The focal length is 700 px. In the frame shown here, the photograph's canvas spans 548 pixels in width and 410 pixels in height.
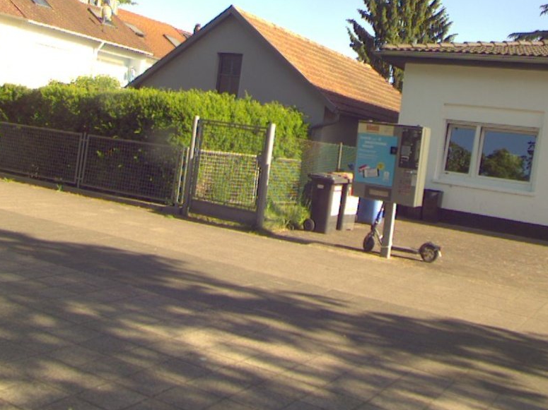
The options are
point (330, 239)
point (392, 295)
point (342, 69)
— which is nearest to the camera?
point (392, 295)

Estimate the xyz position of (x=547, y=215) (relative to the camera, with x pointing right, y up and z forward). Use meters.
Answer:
(5.12, -0.18, 13.38)

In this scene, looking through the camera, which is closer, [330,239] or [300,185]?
[330,239]

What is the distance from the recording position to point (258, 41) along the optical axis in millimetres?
16484

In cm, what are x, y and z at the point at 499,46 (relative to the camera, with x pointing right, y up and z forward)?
(512, 348, 1586)

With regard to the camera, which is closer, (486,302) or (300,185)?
(486,302)

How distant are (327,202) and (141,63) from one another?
33355 mm

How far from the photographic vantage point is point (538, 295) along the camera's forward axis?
8.58 metres

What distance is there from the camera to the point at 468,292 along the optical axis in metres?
8.09

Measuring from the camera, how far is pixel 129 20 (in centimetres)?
4762

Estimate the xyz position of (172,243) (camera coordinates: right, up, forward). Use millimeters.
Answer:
(-1315, -476, 9018)

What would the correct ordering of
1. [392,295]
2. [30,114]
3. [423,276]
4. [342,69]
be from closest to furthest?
[392,295] < [423,276] < [30,114] < [342,69]

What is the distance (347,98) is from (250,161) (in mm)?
4662

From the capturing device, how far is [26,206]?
1070cm

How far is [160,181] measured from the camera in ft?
38.7

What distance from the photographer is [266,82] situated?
53.8 feet

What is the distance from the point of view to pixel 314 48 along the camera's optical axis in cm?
1995

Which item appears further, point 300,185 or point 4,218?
point 300,185

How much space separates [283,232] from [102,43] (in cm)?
3022

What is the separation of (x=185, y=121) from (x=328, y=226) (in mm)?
2939

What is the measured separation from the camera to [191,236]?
971cm

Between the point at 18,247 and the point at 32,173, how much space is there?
6.53m

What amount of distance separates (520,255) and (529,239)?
207 centimetres
